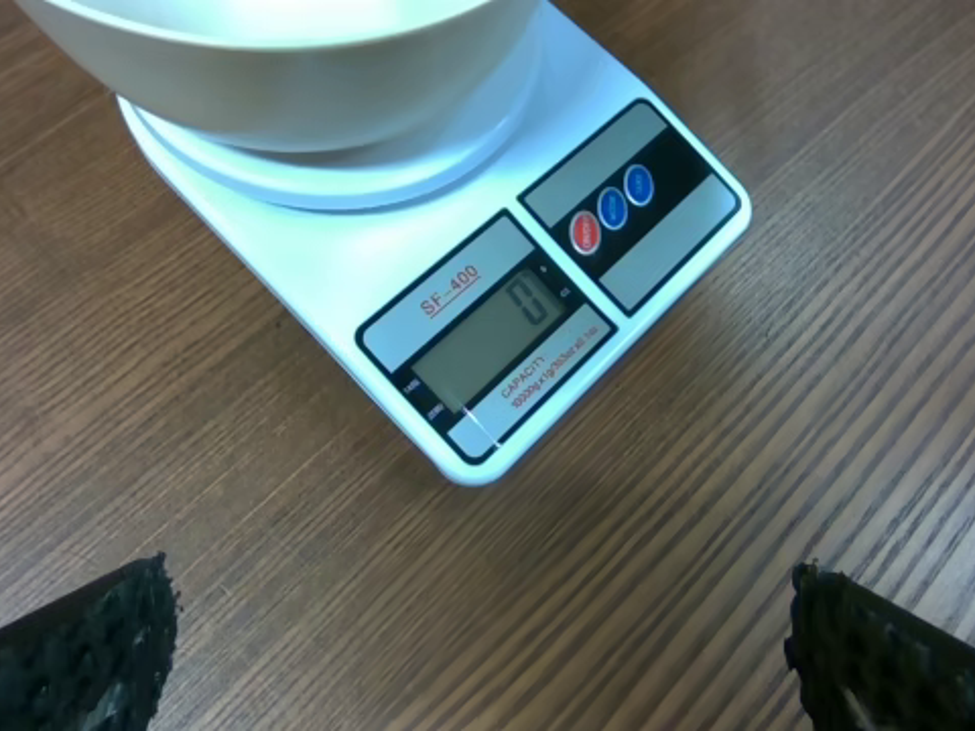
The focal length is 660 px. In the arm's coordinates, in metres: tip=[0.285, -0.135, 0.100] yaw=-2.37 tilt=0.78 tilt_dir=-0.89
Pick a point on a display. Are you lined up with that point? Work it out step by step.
Display: at (531, 309)
Spot straight below the gripper: (454, 591)
Error right in the image ≈ 0.021 m
Error up in the image ≈ 0.087 m
Image right, in the arm's axes = (cos(yaw), sin(yaw)) = (cos(-2.37), sin(-2.37)) = (-0.717, -0.697)
Image up, in the arm's axes = (-sin(yaw), cos(yaw)) = (0.697, -0.717)
Move = error right × image right + error up × image up = 0.021 × (-0.717, -0.697) + 0.087 × (0.697, -0.717) = (0.046, -0.077) m
Goal = tip + move = (0.285, -0.135) + (0.046, -0.077) = (0.331, -0.212) m
Distance to move = √(0.046² + (-0.077)²) = 0.090 m
Lined up (within 0.02 m)? 0.090 ≥ 0.02, so no
